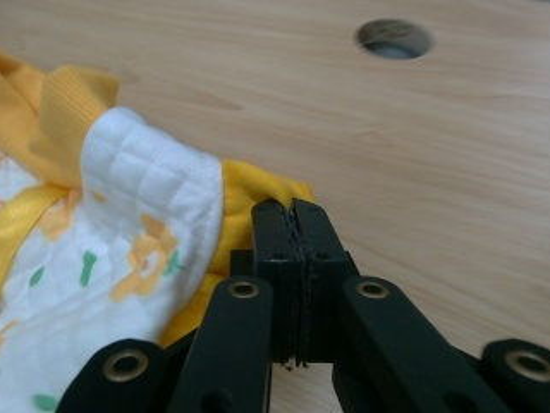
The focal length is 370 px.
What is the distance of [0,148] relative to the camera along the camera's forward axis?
0.168 metres

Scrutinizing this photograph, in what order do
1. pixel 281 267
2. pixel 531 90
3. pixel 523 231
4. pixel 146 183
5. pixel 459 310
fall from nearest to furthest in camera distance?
1. pixel 281 267
2. pixel 146 183
3. pixel 459 310
4. pixel 523 231
5. pixel 531 90

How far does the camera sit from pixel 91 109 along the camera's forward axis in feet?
0.385

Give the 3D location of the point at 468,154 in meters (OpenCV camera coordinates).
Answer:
(0.095, -0.026, 0.189)

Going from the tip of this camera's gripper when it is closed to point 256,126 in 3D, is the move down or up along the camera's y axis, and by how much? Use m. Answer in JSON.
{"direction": "up", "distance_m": 0.049}

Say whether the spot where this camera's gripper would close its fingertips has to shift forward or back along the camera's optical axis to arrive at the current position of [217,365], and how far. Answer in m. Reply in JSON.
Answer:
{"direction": "back", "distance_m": 0.061}

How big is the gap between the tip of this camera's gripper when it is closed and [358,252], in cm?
5.5

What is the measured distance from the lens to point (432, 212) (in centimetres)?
16.8

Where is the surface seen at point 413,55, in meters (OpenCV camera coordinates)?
(0.086, -0.094, 0.239)

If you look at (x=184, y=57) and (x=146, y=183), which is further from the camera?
(x=184, y=57)

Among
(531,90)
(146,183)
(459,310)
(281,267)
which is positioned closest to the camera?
(281,267)

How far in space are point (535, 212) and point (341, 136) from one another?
3.63 inches

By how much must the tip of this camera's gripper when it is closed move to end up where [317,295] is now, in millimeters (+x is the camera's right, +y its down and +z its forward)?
(7, 12, -35)

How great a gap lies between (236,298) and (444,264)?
0.114 m

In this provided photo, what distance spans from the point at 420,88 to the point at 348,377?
0.632 feet

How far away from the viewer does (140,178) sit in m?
0.110

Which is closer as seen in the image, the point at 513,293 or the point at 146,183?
the point at 146,183

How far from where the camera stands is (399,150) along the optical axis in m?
0.190

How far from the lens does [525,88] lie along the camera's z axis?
8.62 inches

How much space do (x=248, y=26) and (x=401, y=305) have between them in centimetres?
24.6

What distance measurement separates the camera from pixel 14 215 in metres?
0.148

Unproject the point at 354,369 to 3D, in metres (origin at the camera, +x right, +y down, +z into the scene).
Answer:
(0.014, 0.030, 0.069)

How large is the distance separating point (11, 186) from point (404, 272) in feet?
0.576

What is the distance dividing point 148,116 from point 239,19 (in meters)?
0.113

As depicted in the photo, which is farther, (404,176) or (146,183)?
(404,176)

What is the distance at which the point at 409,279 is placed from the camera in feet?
0.489

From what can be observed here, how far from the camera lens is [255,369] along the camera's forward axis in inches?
2.04
